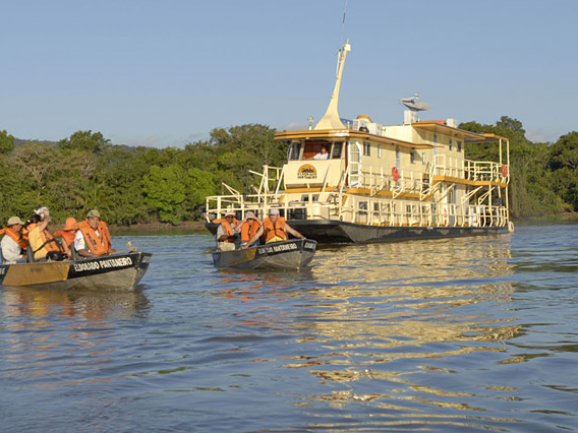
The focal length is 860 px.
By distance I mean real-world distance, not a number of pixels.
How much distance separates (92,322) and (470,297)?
21.8 feet

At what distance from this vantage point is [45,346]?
37.1 ft

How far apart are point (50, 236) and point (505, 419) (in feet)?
46.6

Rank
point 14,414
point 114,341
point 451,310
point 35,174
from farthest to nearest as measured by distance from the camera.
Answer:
point 35,174
point 451,310
point 114,341
point 14,414

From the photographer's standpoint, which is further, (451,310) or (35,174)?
(35,174)

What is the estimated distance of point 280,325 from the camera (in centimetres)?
1254

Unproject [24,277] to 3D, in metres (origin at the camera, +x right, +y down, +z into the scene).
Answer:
(-5.82, 1.36, 19.10)

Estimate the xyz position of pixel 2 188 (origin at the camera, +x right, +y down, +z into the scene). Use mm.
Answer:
(-23319, -2278, 70536)

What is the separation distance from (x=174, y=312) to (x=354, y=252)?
1553 cm

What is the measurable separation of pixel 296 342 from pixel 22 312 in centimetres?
614

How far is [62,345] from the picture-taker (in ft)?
37.3

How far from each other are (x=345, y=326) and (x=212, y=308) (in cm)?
342

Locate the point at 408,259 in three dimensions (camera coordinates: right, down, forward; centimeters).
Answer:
(360, 130, 2594)

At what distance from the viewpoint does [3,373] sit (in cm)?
955

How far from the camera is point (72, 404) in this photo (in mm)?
8035

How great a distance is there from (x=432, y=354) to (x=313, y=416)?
2870 millimetres

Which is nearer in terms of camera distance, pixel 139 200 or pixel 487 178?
pixel 487 178

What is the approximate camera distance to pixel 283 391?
835 cm

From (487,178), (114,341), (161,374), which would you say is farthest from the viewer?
(487,178)

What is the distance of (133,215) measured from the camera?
7457 centimetres

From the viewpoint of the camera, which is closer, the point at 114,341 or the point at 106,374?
the point at 106,374

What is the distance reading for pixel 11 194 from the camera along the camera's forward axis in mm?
70842

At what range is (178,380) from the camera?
29.3ft
